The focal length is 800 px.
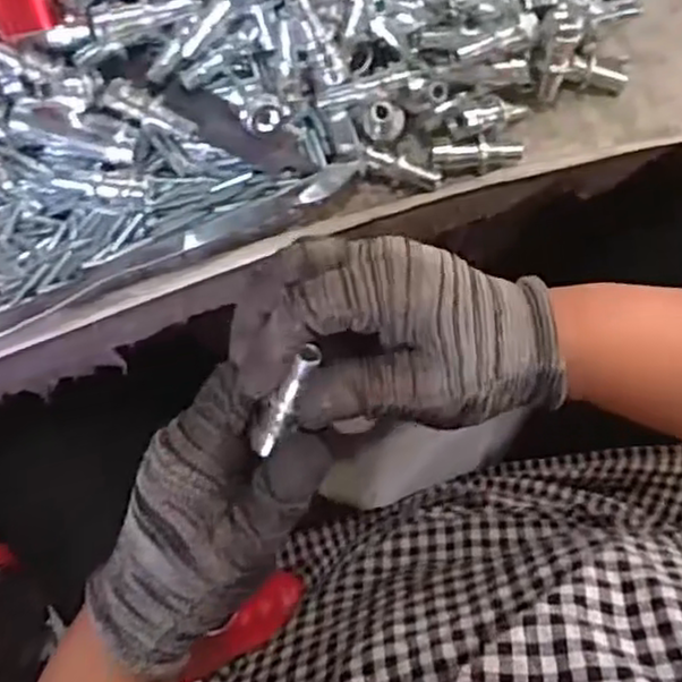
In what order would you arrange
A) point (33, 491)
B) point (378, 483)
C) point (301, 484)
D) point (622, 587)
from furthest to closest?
point (378, 483) > point (33, 491) > point (301, 484) > point (622, 587)

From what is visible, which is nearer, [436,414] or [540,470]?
[436,414]

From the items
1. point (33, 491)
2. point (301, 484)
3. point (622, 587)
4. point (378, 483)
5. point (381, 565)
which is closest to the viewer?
point (622, 587)

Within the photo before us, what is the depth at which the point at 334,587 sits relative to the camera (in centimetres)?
40.7

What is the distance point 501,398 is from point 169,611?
0.158 m

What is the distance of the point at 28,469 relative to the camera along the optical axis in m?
0.677

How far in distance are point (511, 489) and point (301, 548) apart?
162 millimetres

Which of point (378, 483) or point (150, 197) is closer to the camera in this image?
point (150, 197)

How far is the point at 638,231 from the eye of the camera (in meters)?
0.855

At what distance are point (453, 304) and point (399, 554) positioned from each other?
0.557 ft

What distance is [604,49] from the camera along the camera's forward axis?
45.6 cm

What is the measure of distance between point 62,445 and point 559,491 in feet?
1.347

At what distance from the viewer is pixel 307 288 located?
312mm

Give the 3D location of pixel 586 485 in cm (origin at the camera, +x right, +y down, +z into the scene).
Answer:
(17.6, 10.1, 56.7)

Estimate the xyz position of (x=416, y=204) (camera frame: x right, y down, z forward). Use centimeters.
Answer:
(4.4, -7.9, 44.7)

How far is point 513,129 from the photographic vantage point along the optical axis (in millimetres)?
455

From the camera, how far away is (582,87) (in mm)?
445

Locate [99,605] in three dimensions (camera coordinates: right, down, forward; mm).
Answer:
(-98, 107, 348)

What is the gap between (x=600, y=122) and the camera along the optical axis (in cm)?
45.5

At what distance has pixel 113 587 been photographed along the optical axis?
34.5 centimetres

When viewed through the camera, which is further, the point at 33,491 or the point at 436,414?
the point at 33,491

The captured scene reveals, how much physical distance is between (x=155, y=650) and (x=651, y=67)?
40.3 cm

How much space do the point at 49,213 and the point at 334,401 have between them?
0.246 m
